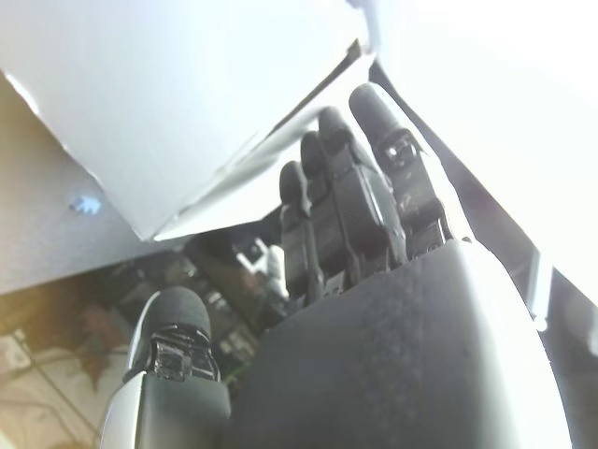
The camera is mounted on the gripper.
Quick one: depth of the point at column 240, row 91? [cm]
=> Roughly 13.2 centimeters
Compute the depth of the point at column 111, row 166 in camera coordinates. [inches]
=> Roughly 5.8 inches
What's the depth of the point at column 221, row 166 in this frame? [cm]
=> Roughly 13.8 centimeters
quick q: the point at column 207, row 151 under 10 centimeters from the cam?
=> No
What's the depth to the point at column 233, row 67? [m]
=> Roughly 0.132 meters
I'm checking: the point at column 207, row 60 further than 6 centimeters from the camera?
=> Yes
